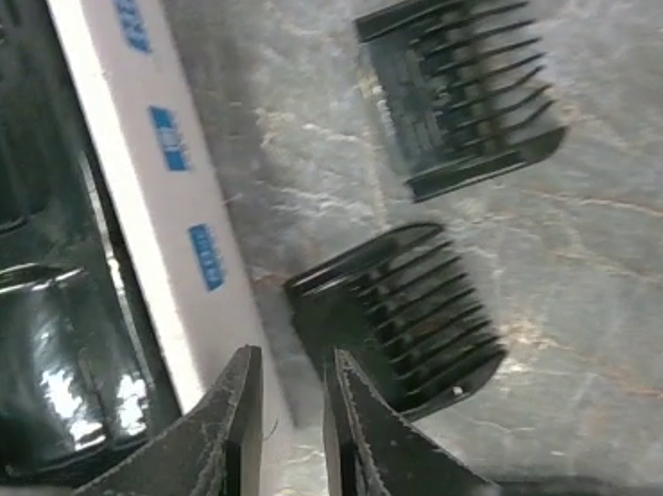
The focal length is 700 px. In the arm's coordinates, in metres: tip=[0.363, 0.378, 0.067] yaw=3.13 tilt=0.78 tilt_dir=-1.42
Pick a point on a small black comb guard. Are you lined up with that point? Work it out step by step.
Small black comb guard: pixel (452, 58)
Where the gripper would land, going straight down: (319, 330)
Offset right in the image ≈ 0.034 m
Offset up in the image ≈ 0.069 m
Image right, in the arm's axes = (cos(yaw), sin(yaw)) = (cos(3.13), sin(3.13)) = (-1.000, 0.012)
Image up, in the arm's axes = (-sin(yaw), cos(yaw)) = (-0.012, -1.000)
Move = offset right · image right + offset up · image up = 0.034 · (-1.000, 0.012) + 0.069 · (-0.012, -1.000) = (-0.035, -0.069) m
Goal = tip + move = (0.363, 0.378) + (-0.035, -0.069) = (0.328, 0.309) m
Distance to move = √((-0.035)² + (-0.069)²) = 0.077 m
Lined up (within 0.02 m)? 0.077 ≥ 0.02, so no
